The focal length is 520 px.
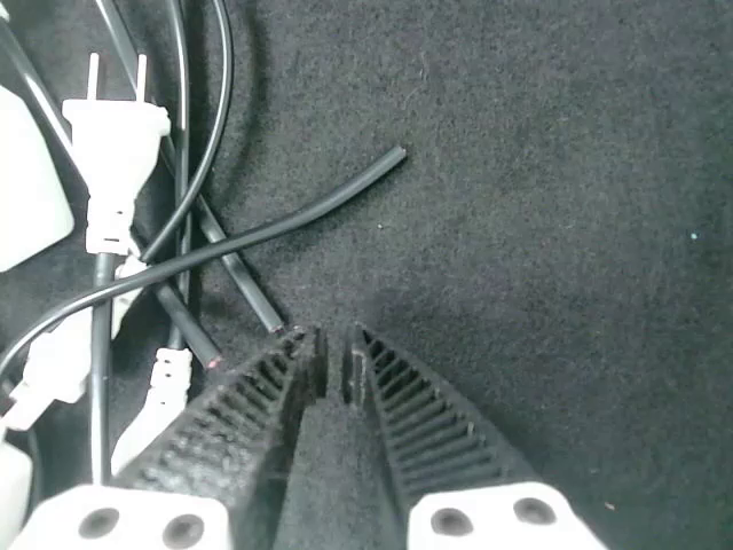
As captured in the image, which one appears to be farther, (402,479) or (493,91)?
(493,91)

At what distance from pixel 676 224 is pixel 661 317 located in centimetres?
2.3

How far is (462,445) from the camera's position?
0.089 metres

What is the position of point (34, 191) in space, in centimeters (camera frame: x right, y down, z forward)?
(-8.6, -2.0, 13.9)

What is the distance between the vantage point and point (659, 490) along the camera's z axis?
0.123 meters

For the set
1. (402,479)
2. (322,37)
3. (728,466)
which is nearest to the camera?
(402,479)

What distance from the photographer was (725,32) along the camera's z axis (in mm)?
128

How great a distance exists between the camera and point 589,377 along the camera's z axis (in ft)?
0.419

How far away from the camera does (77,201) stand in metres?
0.153

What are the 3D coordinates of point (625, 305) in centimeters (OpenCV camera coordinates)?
(6.5, 0.9, 12.8)

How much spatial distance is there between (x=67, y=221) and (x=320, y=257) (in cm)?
7.2

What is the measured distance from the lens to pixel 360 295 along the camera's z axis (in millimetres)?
138

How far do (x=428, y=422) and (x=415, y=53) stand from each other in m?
0.097

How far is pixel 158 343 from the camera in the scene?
0.146 metres

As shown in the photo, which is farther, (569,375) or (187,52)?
(187,52)

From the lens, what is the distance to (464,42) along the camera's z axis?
13.8 centimetres

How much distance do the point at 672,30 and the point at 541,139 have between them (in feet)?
0.137

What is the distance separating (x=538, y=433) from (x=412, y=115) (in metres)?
0.087

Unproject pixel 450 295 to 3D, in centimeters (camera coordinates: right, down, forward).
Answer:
(2.4, 0.7, 13.4)

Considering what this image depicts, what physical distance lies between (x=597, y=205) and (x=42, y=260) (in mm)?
155

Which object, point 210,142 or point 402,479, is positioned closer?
point 402,479

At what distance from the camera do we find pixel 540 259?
0.132 meters

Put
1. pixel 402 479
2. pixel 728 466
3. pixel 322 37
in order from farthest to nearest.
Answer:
1. pixel 322 37
2. pixel 728 466
3. pixel 402 479
